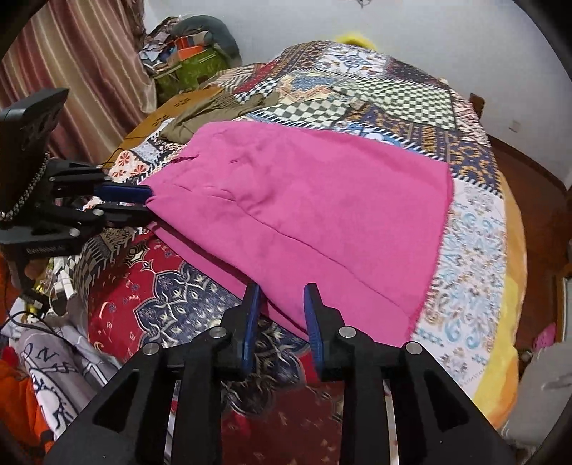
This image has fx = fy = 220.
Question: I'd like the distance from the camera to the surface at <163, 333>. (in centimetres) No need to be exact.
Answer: 12 cm

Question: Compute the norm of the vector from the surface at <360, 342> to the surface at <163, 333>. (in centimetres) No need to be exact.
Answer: 12 cm

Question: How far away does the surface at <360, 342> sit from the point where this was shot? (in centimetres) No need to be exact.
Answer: 7 cm

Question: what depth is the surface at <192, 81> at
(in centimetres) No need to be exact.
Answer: 120 cm

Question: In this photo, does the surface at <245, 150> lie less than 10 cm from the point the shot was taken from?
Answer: No

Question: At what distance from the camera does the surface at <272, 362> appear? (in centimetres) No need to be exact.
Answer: 12 cm

